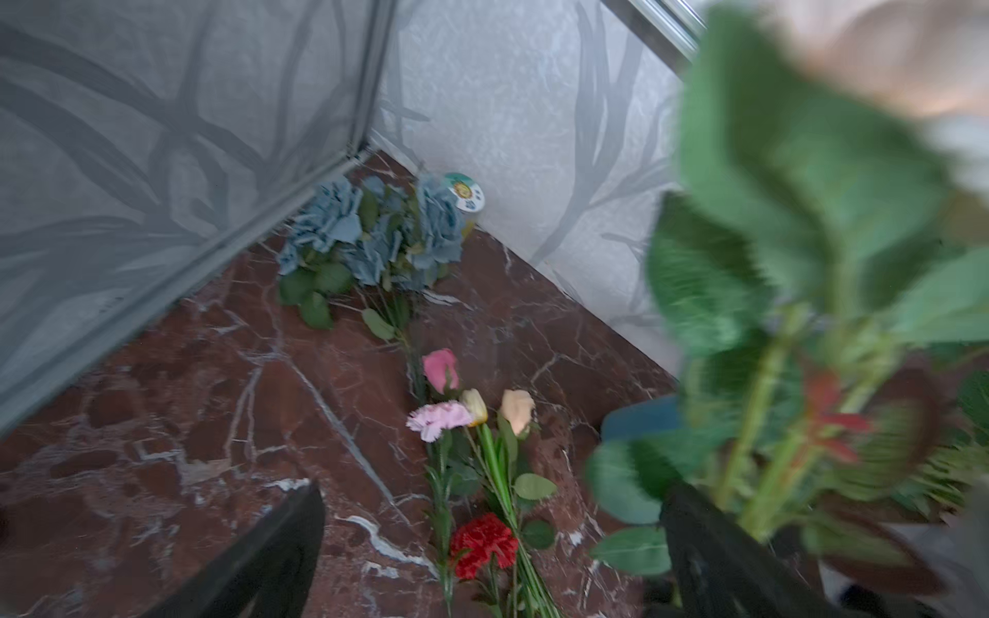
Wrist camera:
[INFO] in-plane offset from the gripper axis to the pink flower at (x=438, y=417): left by 59 millimeters, then down by 182 millimeters
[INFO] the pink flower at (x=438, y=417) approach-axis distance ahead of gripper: 223 millimeters
